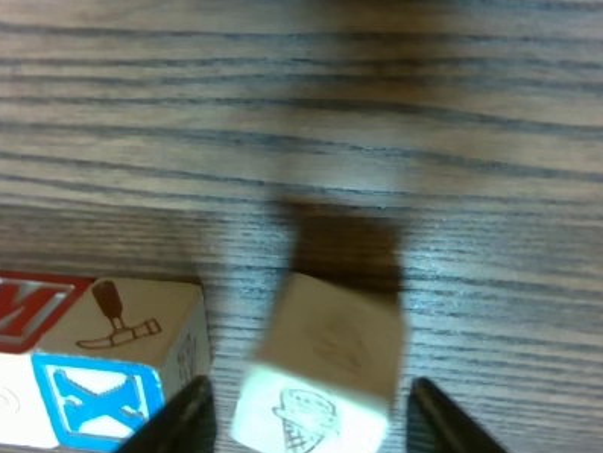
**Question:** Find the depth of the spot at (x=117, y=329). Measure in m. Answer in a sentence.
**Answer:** The distance between the lens and the spot at (x=117, y=329) is 0.114 metres.

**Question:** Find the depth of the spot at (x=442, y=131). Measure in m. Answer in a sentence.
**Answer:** The distance between the lens and the spot at (x=442, y=131) is 0.102 metres.

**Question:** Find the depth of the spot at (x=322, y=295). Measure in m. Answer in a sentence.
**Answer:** The distance between the lens and the spot at (x=322, y=295) is 0.117 metres.

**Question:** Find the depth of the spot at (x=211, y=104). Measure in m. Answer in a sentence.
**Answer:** The distance between the lens and the spot at (x=211, y=104) is 0.106 metres.

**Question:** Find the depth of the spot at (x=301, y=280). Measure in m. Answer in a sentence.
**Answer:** The distance between the lens and the spot at (x=301, y=280) is 0.120 metres.

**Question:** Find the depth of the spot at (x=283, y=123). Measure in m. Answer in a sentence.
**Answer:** The distance between the lens and the spot at (x=283, y=123) is 0.106 metres.

